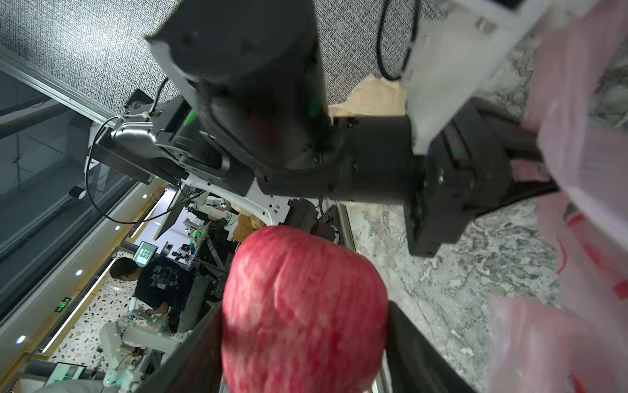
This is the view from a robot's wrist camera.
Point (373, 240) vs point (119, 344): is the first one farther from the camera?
No

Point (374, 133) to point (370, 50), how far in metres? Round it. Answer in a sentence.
A string stretched from point (374, 133) to point (370, 50) would measure 0.61 meters.

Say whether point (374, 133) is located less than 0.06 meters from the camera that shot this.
No

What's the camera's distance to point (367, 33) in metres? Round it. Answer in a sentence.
Point (367, 33) sits 0.60 meters from the camera.

